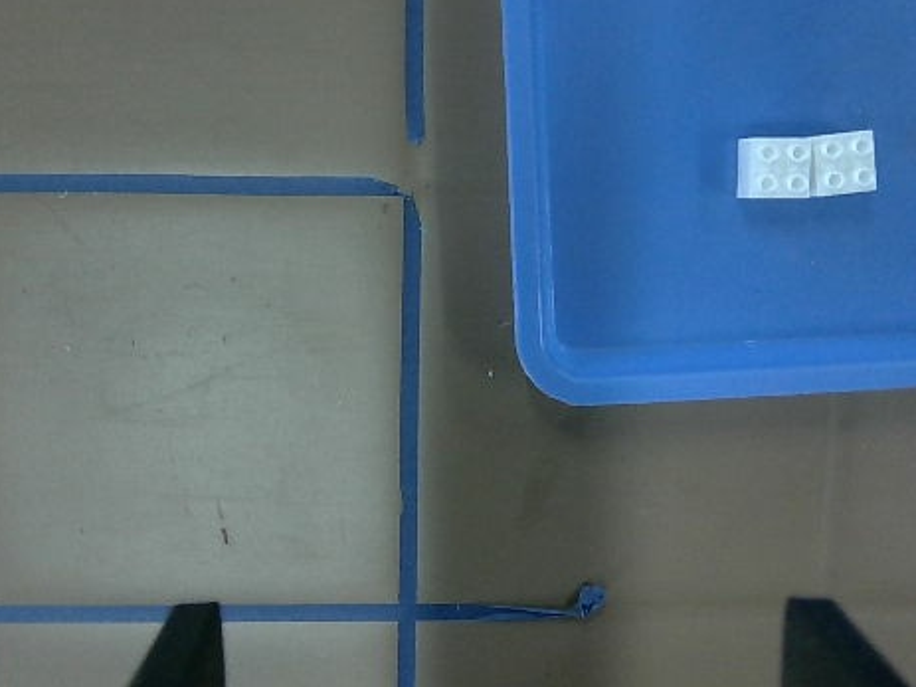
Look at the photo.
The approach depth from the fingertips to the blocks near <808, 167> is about 0.33 m.
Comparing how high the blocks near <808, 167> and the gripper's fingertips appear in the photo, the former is higher.
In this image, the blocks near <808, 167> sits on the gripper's right.
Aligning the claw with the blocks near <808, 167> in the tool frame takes 0.18 m to the right and 0.08 m up.
